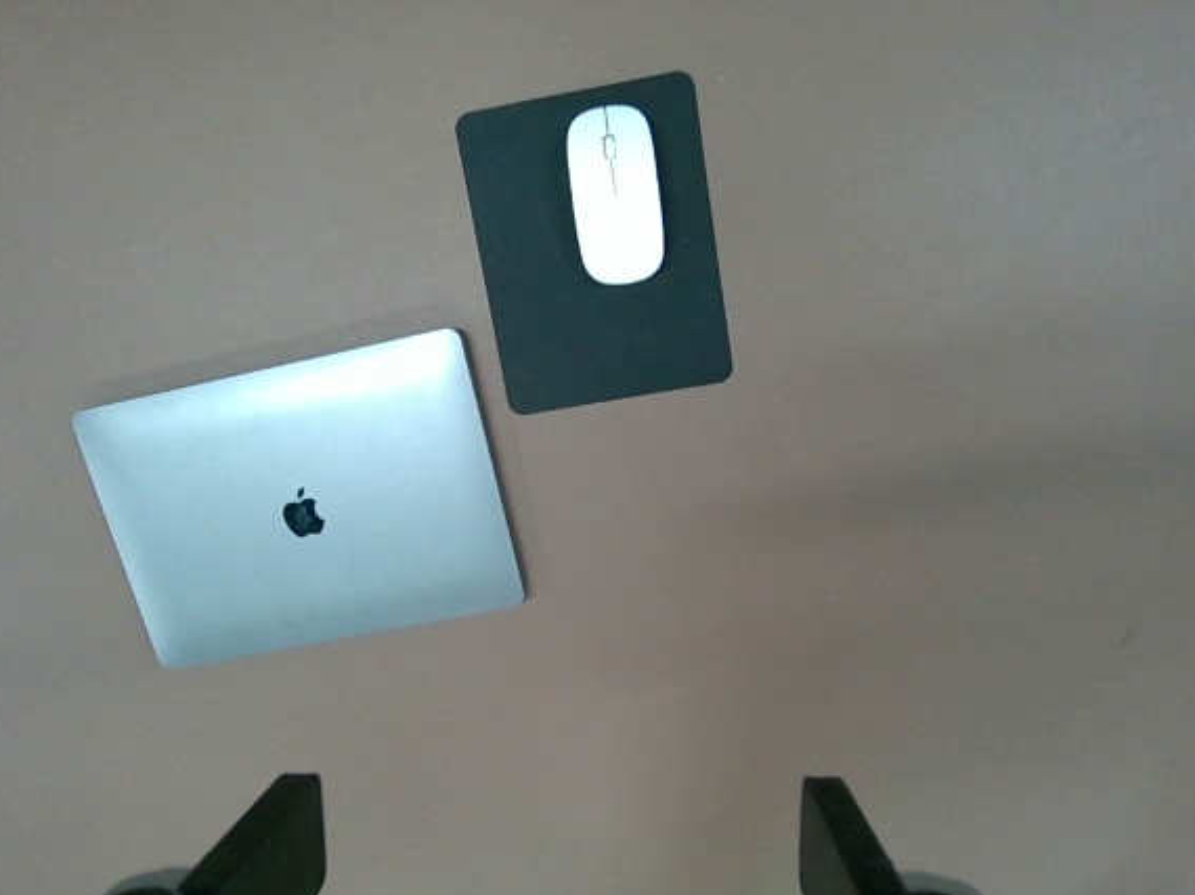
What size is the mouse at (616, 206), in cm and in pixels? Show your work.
Real span: about 11.4 cm
Edge pixels: (605, 105), (626, 284)
Apparent span = sqrt((626 - 605)^2 + (284 - 105)^2) = 180 px
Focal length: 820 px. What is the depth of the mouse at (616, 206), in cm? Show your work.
Depth = focal length * real span / apparent span = 820 * 11.4 / 180 = 51.9 cm
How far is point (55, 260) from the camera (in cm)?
58.1
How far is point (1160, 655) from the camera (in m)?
0.623
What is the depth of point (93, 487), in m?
0.622
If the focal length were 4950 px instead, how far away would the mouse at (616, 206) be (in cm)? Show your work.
Depth = focal length * real span / apparent span = 4950 * 11.4 / 180 = 313.5 cm
